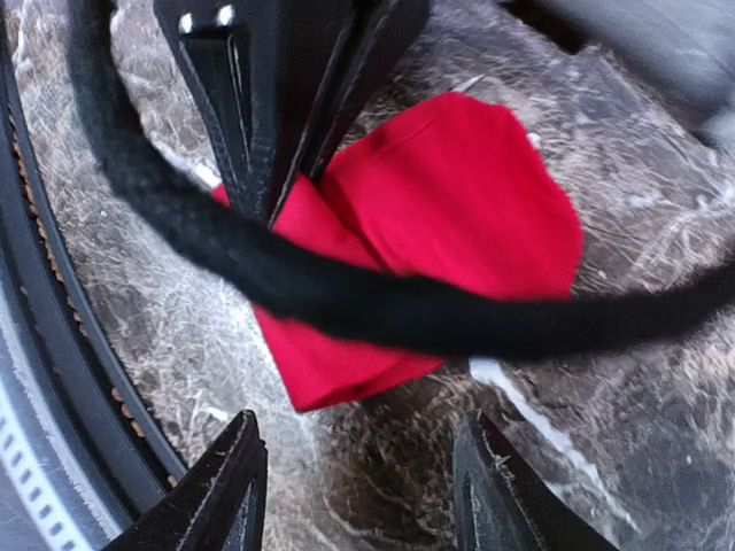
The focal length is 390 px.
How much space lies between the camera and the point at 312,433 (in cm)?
12.5

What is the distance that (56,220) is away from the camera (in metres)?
0.154

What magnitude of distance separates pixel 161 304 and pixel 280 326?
6.5 centimetres

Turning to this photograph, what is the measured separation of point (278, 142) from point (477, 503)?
0.298 ft

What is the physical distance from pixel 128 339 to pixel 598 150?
196 mm

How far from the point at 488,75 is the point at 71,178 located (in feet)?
0.636

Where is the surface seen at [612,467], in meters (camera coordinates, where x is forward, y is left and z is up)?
(0.108, -0.091, -0.068)

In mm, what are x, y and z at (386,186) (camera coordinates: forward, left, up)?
(121, -9, 28)

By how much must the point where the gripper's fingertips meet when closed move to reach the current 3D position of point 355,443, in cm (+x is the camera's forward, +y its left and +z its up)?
(4.2, 0.1, -2.6)

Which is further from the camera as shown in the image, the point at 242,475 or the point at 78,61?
the point at 78,61

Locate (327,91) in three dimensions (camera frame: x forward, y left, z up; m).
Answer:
(0.096, 0.007, 0.049)

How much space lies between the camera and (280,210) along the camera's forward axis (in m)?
0.109

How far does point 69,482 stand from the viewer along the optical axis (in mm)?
135

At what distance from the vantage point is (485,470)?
61 mm

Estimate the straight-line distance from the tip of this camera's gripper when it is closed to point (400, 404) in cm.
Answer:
4.5

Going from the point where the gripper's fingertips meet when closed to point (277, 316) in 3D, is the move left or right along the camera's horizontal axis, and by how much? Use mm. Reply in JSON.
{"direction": "left", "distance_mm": 23}

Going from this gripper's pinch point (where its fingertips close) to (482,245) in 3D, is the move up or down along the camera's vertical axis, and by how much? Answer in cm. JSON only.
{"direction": "up", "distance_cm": 4.0}

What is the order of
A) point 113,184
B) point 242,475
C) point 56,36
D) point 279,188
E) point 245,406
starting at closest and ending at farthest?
point 242,475 < point 279,188 < point 245,406 < point 113,184 < point 56,36

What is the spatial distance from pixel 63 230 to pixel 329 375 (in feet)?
0.498

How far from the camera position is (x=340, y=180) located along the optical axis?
0.123 m

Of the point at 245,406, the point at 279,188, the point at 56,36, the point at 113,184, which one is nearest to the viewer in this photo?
the point at 279,188

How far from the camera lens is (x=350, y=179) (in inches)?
4.82

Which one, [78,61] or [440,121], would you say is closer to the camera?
[440,121]

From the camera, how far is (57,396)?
0.472 ft

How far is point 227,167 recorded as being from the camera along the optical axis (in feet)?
0.361

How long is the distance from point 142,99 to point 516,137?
0.161 m
